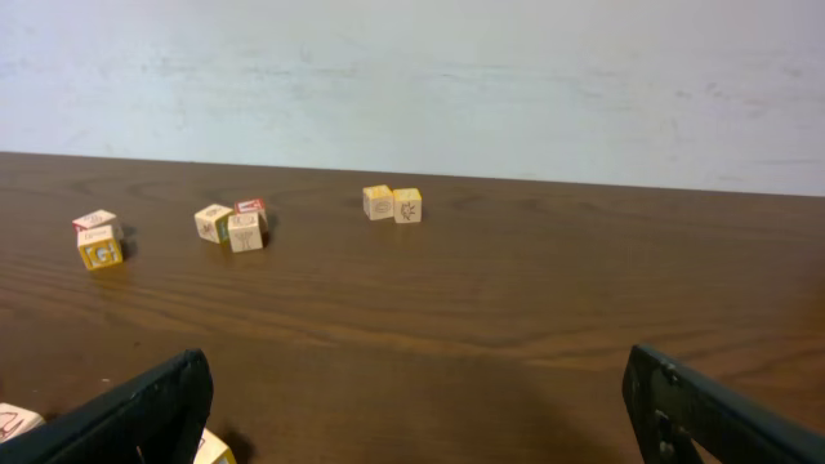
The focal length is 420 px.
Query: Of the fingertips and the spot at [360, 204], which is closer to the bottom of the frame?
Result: the fingertips
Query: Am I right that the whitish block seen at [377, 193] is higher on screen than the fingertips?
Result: yes
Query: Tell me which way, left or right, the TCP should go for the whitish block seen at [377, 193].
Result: left
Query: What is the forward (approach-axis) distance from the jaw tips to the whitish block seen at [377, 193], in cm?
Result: 37.7
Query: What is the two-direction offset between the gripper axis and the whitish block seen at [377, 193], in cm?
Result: 3.9 to the left, 8.8 down
